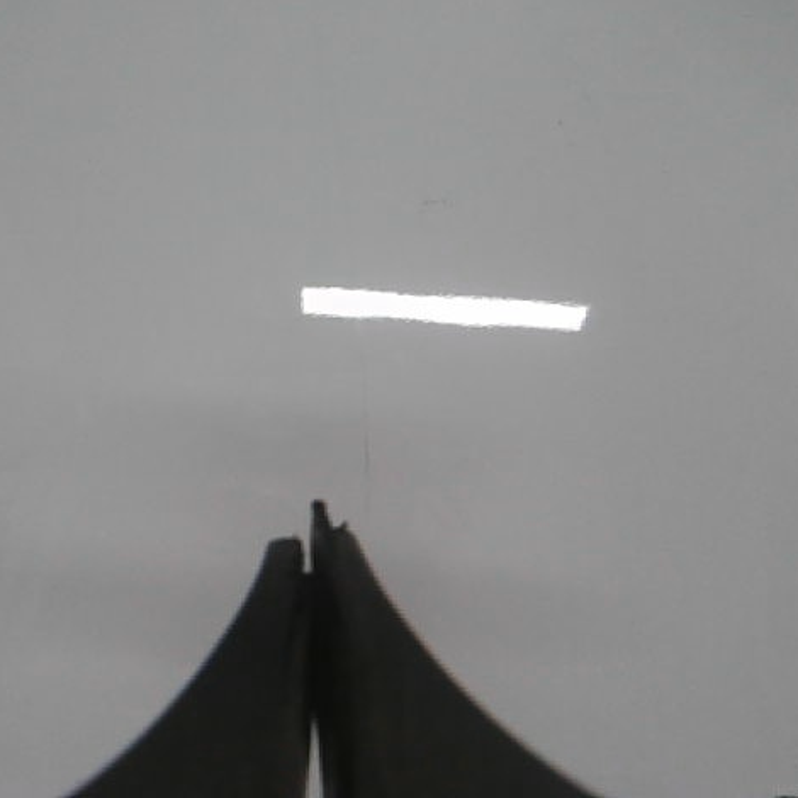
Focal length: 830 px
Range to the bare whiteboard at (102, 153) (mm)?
321mm
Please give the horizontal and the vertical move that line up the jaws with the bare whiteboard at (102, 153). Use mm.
left 80mm and up 36mm
